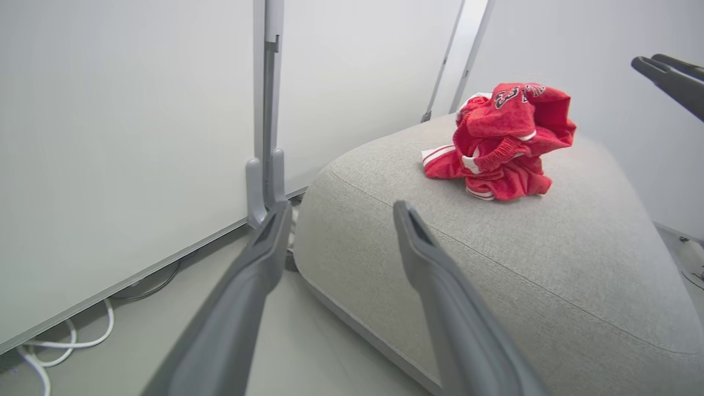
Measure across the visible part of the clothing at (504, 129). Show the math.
Actual span ≈ 15.2 cm
Edge pixels: (476, 197), (524, 83)
Apparent span = √((524 − 476)² + (197 − 83)²) = 124 px
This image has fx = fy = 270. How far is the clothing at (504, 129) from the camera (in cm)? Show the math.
Depth = focal length × actual span ÷ apparent span = 270 × 15.2 ÷ 124 = 33.1 cm
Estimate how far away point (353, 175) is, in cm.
43.3
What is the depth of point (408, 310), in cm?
37.1
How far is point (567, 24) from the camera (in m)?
1.022
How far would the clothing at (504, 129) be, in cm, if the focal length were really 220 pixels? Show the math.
Depth = focal length × actual span ÷ apparent span = 220 × 15.2 ÷ 124 = 27.0 cm
